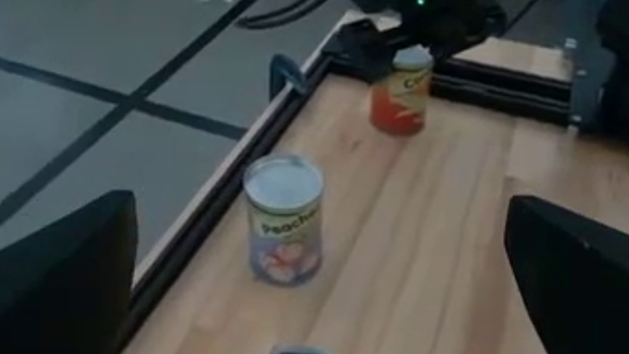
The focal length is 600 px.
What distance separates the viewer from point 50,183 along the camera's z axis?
1.91 metres

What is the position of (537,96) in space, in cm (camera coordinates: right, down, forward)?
(27.7, -10.1, 75.2)

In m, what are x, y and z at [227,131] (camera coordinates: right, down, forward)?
(-0.314, -0.164, 2.136)

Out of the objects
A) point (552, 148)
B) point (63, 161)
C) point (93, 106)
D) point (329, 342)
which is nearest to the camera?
point (329, 342)

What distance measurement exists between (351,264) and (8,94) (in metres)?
2.16

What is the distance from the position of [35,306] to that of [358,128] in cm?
65.9

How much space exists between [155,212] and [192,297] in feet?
4.41

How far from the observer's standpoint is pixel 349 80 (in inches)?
31.38

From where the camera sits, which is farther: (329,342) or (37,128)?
(37,128)

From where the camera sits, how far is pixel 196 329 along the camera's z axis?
50.9cm

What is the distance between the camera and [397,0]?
1.693 feet

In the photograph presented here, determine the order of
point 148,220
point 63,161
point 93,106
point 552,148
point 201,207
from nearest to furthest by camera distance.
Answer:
point 201,207 < point 552,148 < point 148,220 < point 63,161 < point 93,106

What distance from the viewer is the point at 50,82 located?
7.734 ft

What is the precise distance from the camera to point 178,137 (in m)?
2.10

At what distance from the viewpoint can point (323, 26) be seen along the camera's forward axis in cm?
273.7

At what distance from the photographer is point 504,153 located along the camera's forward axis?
689 mm

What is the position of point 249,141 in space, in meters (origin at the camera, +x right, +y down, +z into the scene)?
(-0.074, -0.041, 0.673)

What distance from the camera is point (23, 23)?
2735mm

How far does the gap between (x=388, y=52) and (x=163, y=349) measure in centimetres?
34.6

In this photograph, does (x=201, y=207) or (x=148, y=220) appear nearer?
(x=201, y=207)

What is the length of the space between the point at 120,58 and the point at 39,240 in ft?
8.55

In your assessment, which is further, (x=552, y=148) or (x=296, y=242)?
(x=552, y=148)

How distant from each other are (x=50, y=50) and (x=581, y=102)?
2402mm
